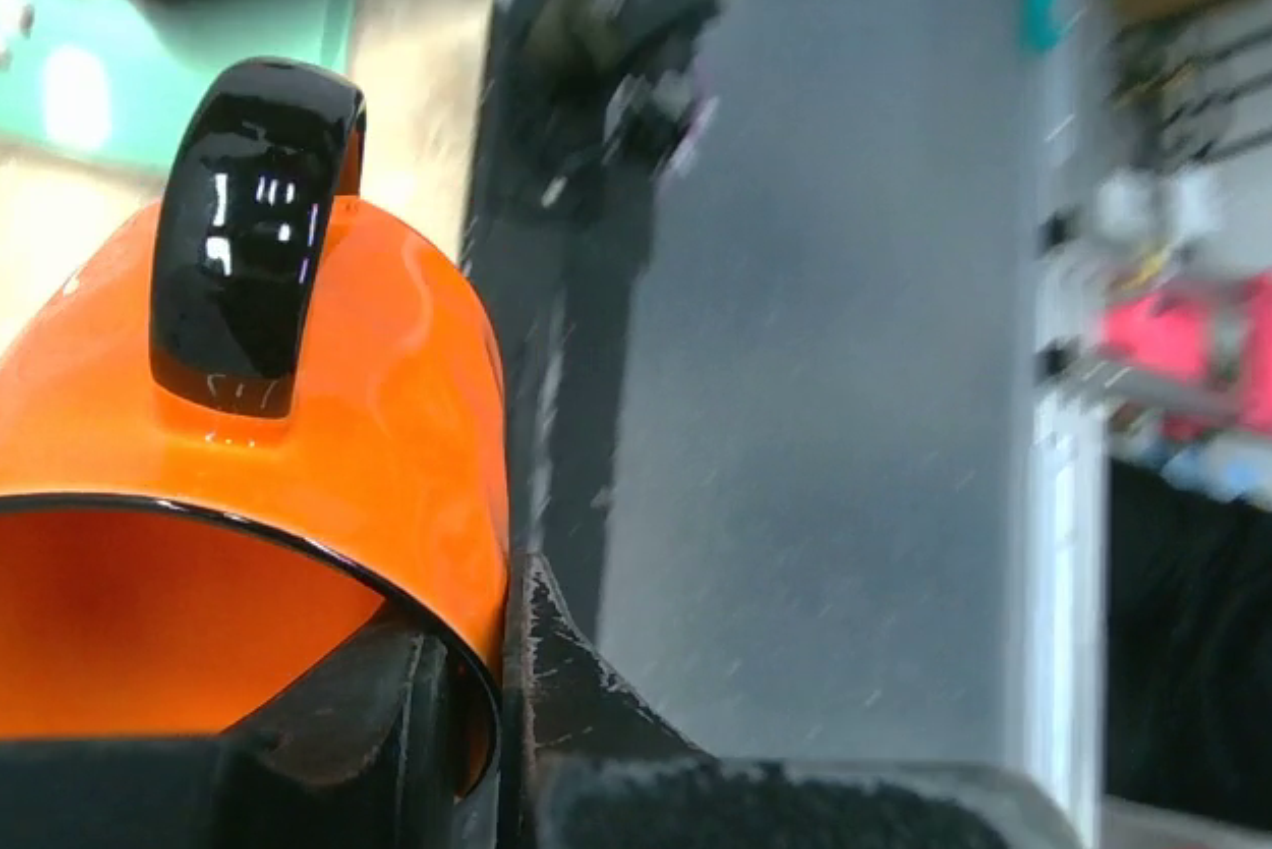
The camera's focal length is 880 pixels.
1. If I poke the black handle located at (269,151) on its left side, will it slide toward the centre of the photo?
yes
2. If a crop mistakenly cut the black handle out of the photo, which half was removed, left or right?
left
